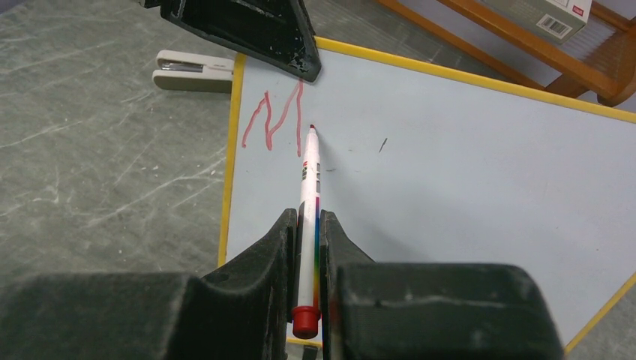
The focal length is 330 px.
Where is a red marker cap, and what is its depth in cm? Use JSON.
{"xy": [305, 314], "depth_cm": 10.9}
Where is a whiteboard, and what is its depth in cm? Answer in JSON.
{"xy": [496, 183], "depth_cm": 22.6}
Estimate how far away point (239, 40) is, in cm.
18.1
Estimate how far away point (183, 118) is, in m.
0.42
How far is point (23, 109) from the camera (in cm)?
38.8
